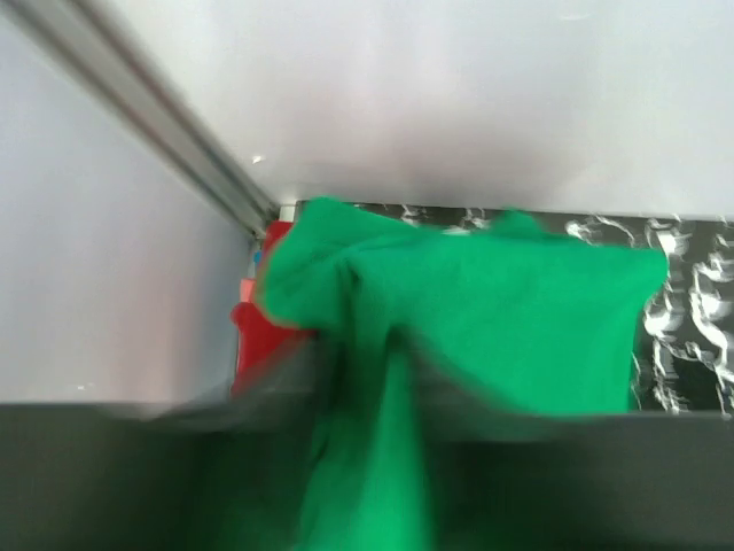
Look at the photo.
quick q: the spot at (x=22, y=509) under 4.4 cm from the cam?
yes
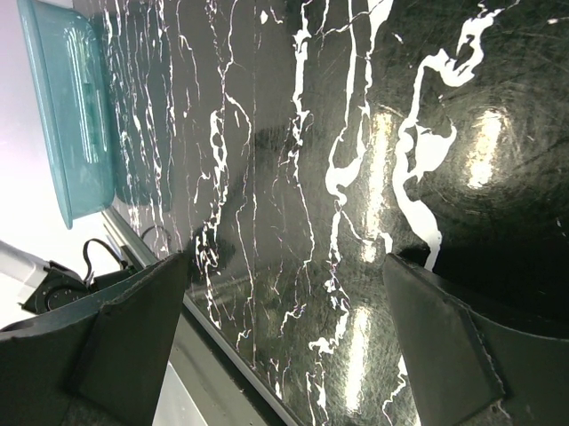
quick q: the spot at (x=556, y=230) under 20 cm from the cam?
yes
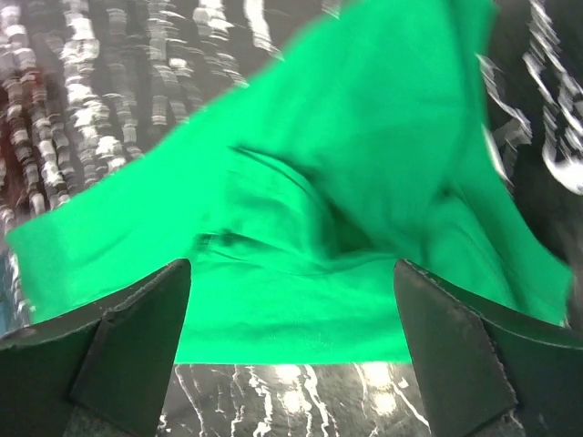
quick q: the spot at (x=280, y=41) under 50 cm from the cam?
yes
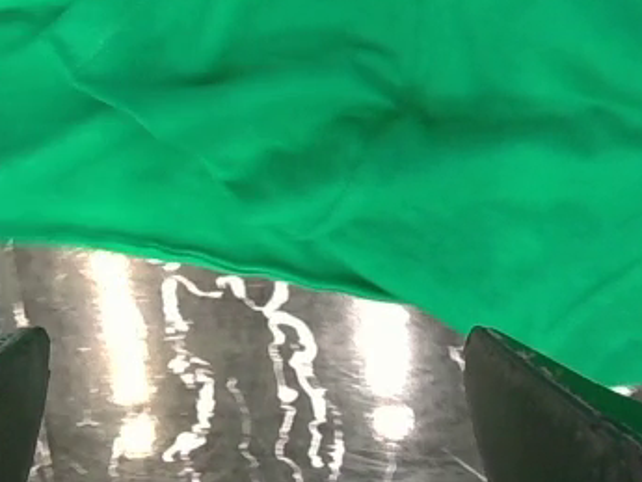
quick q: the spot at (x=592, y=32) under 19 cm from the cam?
no
